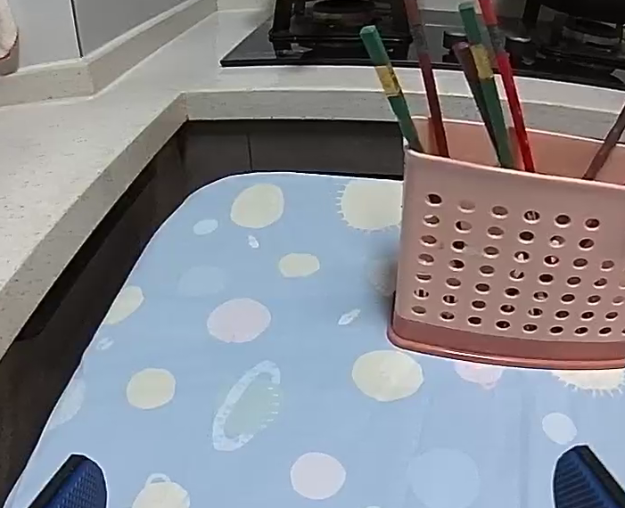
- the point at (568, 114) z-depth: 60.8 centimeters.
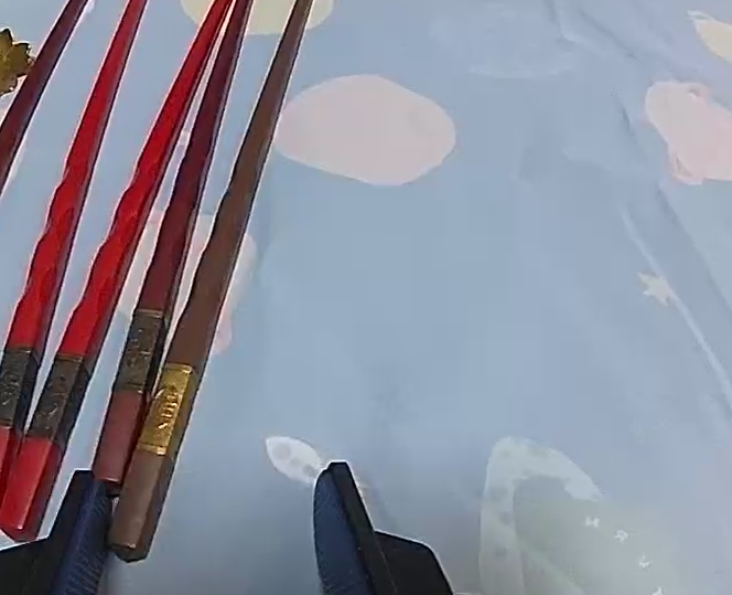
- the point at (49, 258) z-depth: 14.9 centimeters.
